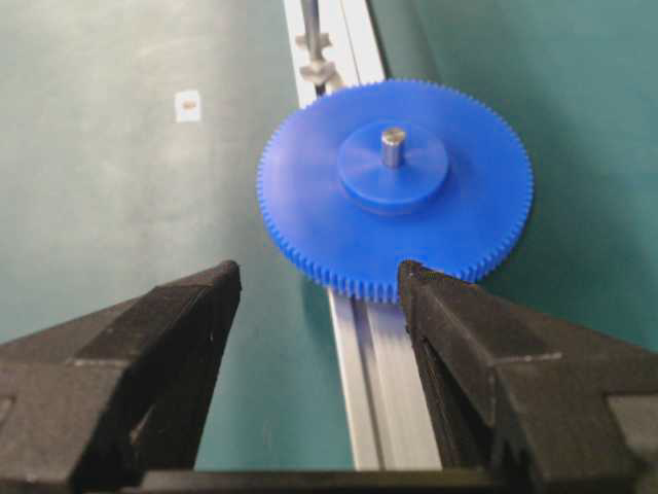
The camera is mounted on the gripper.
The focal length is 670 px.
1. How far off is pixel <465, 265> from pixel <483, 462>? In centimetres, please. Just the number.
20.8
2. How far off is pixel <35, 195> from pixel <99, 286>? In centimetres, please. Just the number.
9.5
3. How far off is pixel <33, 269> from pixel <326, 111>? In centimetres, please. Just the number.
20.5
4. Checking: how far is pixel <33, 269> from my camera right now? In centimetres, please. Just the number.
41.3
5. which is deeper pixel <366, 242> or pixel <326, 111>
pixel <326, 111>
6. Where along the depth axis is pixel <99, 286>, counting from the camera? In centimetres, please. Just the number.
40.1
7. distance from camera to pixel <465, 265>? In centimetres, please. Just the number.
31.6
